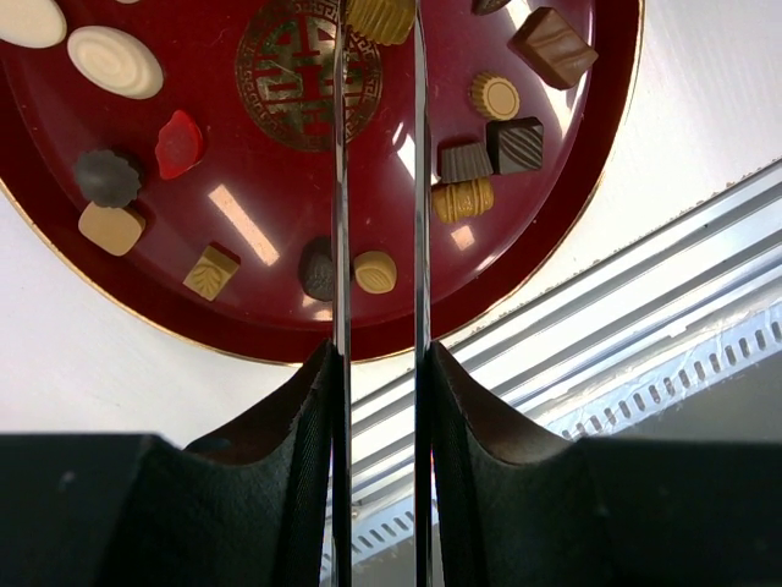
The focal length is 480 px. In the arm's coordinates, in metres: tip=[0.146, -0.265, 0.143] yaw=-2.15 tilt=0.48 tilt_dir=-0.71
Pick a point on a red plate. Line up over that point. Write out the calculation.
Red plate: pixel (257, 198)
Spot straight below the gripper: (367, 239)
Offset right in the picture ~ -0.058 m
Offset up in the picture ~ 0.023 m
Picture right, in the arm's axes = (cos(yaw), sin(yaw)) = (cos(-2.15), sin(-2.15)) = (-0.547, -0.837)
Picture up, in the arm's axes = (-sin(yaw), cos(yaw)) = (0.837, -0.547)
Move = offset right * picture right + offset up * picture up = -0.058 * (-0.547, -0.837) + 0.023 * (0.837, -0.547) = (0.051, 0.036) m
New position = tip + move = (0.146, -0.265) + (0.051, 0.036) = (0.197, -0.229) m
Distance to move = sqrt(0.051**2 + 0.036**2) = 0.062 m
Lined up already (within 0.02 m)? 0.062 >= 0.02, so no
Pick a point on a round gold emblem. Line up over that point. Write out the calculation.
Round gold emblem: pixel (286, 48)
Spot straight below the gripper: (367, 239)
Offset right in the picture ~ -0.037 m
Offset up in the picture ~ 0.094 m
Picture right, in the arm's axes = (cos(yaw), sin(yaw)) = (cos(-2.15), sin(-2.15)) = (-0.547, -0.837)
Picture up, in the arm's axes = (-sin(yaw), cos(yaw)) = (0.837, -0.547)
Move = offset right * picture right + offset up * picture up = -0.037 * (-0.547, -0.837) + 0.094 * (0.837, -0.547) = (0.099, -0.020) m
New position = tip + move = (0.146, -0.265) + (0.099, -0.020) = (0.245, -0.285) m
Distance to move = sqrt(0.099**2 + (-0.020)**2) = 0.101 m
Lined up already (within 0.02 m)? 0.101 >= 0.02, so no
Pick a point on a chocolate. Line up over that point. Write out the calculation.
Chocolate: pixel (546, 42)
Spot straight below the gripper: (367, 239)
Offset right in the picture ~ 0.082 m
Offset up in the picture ~ 0.097 m
Picture right, in the arm's axes = (cos(yaw), sin(yaw)) = (cos(-2.15), sin(-2.15)) = (-0.547, -0.837)
Picture up, in the arm's axes = (-sin(yaw), cos(yaw)) = (0.837, -0.547)
Move = offset right * picture right + offset up * picture up = 0.082 * (-0.547, -0.837) + 0.097 * (0.837, -0.547) = (0.036, -0.122) m
New position = tip + move = (0.146, -0.265) + (0.036, -0.122) = (0.182, -0.387) m
Distance to move = sqrt(0.036**2 + (-0.122)**2) = 0.127 m
Lined up already (within 0.02 m)? 0.127 >= 0.02, so no
